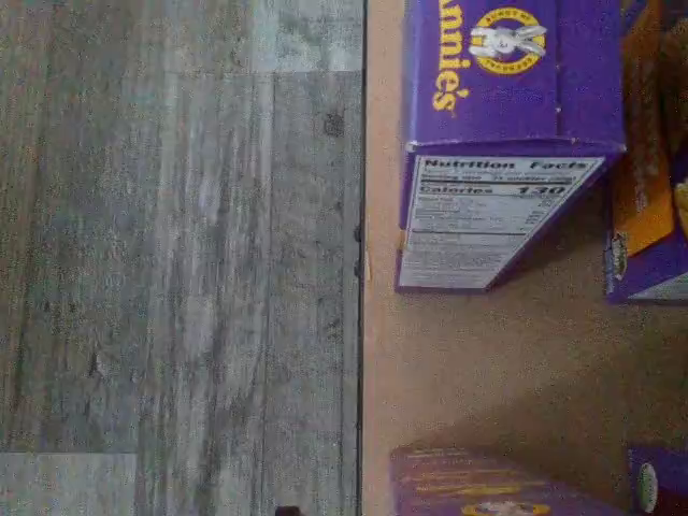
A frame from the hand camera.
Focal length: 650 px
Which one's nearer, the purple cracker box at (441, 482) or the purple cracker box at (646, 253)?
the purple cracker box at (441, 482)
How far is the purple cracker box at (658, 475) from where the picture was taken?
28 cm
